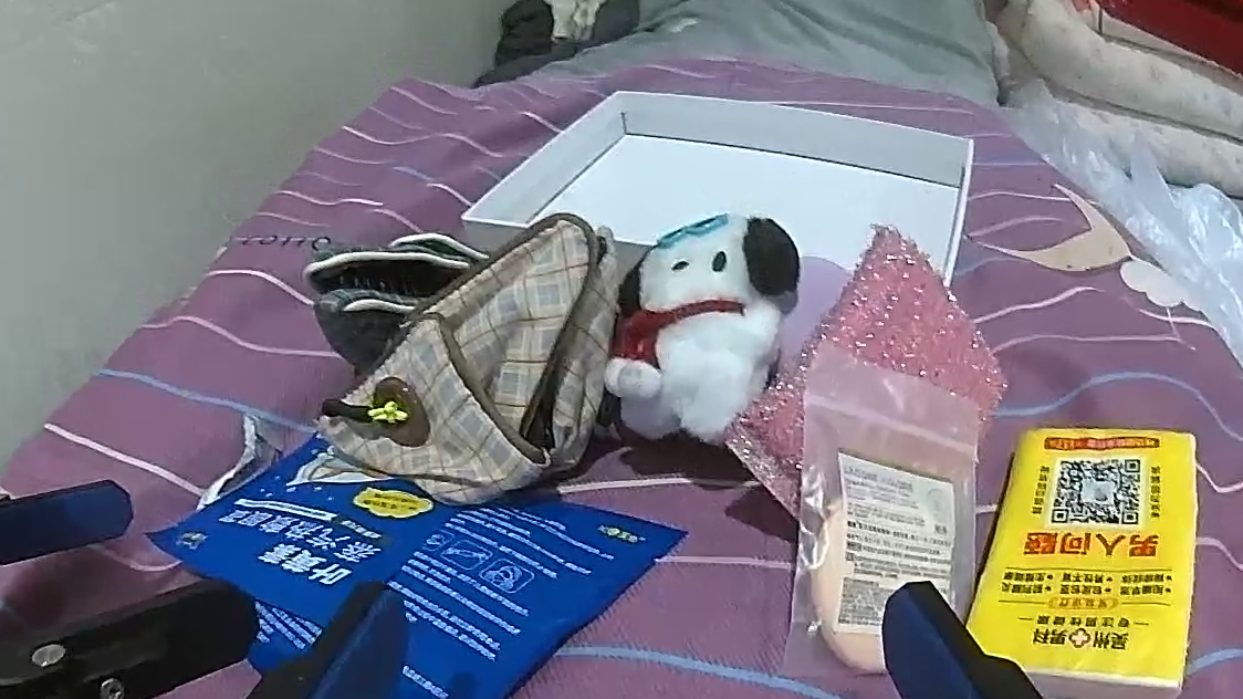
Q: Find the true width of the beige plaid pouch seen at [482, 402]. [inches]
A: 4.1 inches
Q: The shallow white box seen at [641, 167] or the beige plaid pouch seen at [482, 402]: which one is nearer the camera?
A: the beige plaid pouch
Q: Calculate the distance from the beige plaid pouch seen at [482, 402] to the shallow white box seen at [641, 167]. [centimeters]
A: 31.1 centimeters
